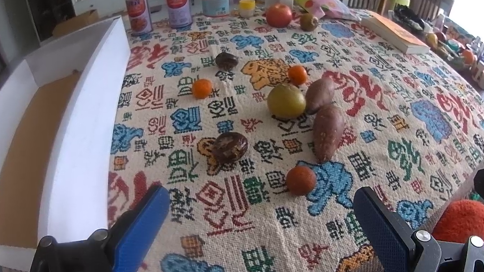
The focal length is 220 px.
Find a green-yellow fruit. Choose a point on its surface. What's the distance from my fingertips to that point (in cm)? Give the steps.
Where the fingertips would meet: pixel (259, 182), depth ≈ 13.1 cm
Green-yellow fruit: pixel (285, 101), depth ≈ 28.7 cm
Forward = object depth - fingertip depth = 28.7 - 13.1 = 15.6 cm
Right of the fingertips ≈ 3.3 cm
Down from the fingertips ≈ -6.5 cm
Distance = sqrt(forward^2 + right^2 + down^2) = sqrt(15.6^2 + 3.3^2 + (-6.5)^2) = 17.2 cm
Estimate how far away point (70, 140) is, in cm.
16.2
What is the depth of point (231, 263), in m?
0.18
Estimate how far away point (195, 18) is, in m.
0.59
